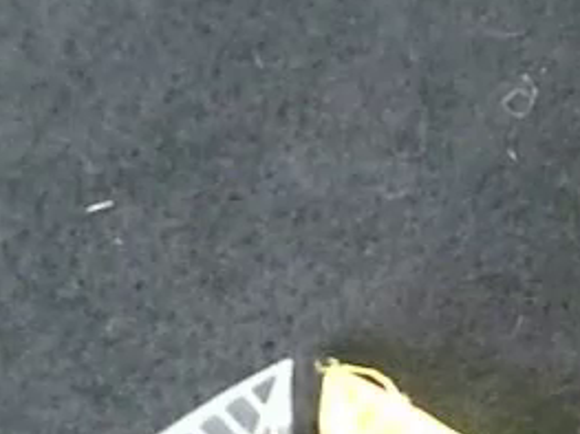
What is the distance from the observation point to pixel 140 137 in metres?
0.127

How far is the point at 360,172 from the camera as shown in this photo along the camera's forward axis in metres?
0.127

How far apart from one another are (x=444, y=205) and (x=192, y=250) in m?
0.033

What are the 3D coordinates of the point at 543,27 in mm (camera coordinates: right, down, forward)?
(32, -24, 124)

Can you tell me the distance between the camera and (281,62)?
125 mm

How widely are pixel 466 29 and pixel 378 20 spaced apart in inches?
0.43

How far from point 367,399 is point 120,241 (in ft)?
0.123

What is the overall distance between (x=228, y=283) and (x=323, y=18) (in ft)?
0.116

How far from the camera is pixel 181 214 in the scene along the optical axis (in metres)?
0.128

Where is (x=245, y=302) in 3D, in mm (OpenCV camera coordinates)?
(-6, 11, 129)

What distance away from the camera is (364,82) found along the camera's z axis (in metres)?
0.125

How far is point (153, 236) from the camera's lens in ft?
0.422

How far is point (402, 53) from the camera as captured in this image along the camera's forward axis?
0.125 metres

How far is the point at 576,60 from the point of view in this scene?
4.88 inches

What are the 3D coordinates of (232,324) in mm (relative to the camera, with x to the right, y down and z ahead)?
(-7, 14, 130)

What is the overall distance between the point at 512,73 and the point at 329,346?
42 millimetres

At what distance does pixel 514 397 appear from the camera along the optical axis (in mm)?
129
